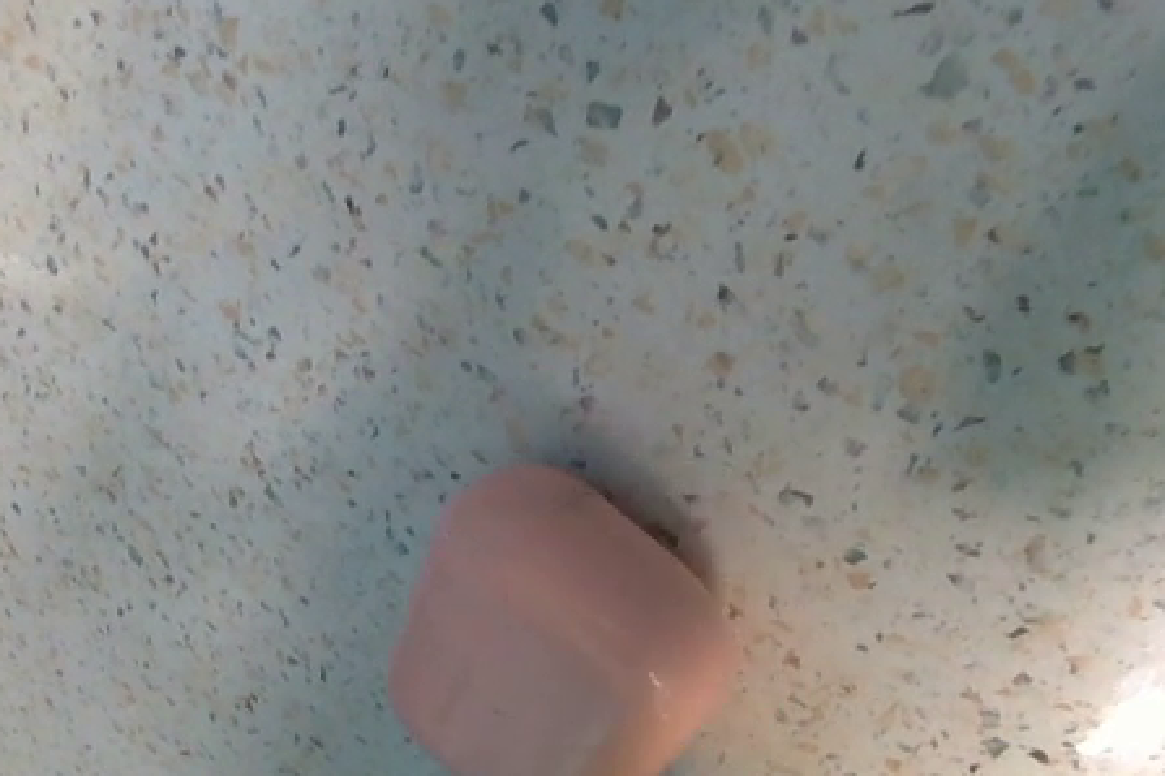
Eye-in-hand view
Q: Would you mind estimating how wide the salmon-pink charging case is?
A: roughly 44 mm
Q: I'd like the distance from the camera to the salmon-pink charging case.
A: 135 mm from the camera.
